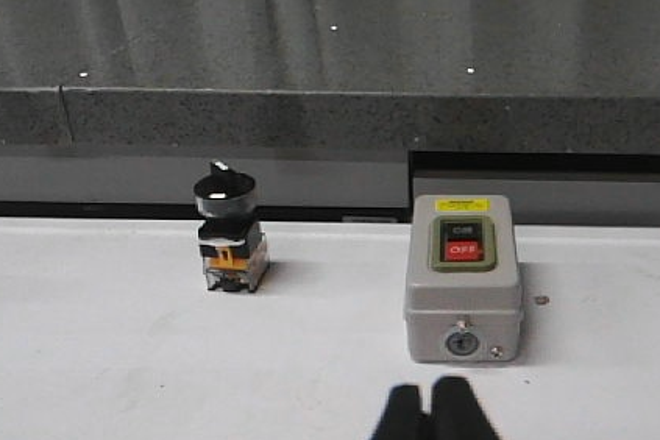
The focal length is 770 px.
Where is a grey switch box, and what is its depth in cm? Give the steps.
Position in the image: (464, 311)
Edges: (406, 278), (520, 278)
Apparent span = 520 - 406 = 114 px
Real span ≈ 5.6 cm
Depth = focal length * real span / apparent span = 770 * 5.6 / 114 = 37.8 cm
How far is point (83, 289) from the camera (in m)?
0.461
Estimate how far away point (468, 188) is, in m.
0.522
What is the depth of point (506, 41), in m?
0.588
